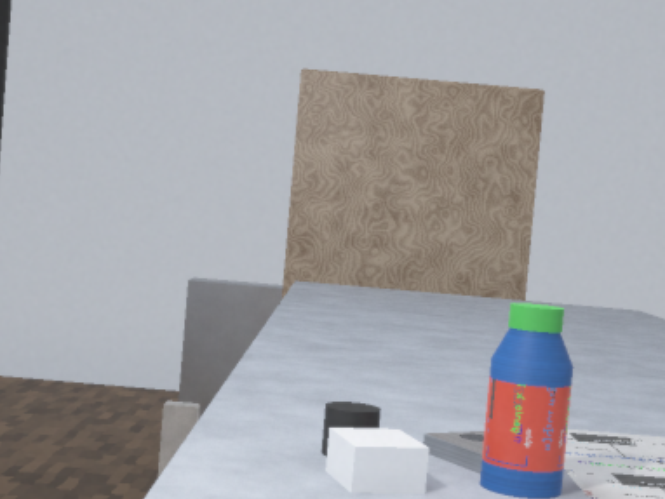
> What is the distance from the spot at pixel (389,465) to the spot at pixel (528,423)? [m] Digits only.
0.080
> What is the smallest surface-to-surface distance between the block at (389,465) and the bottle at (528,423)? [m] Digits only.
0.040
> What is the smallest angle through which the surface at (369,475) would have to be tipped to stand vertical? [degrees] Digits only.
0
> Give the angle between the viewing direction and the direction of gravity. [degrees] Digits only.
88
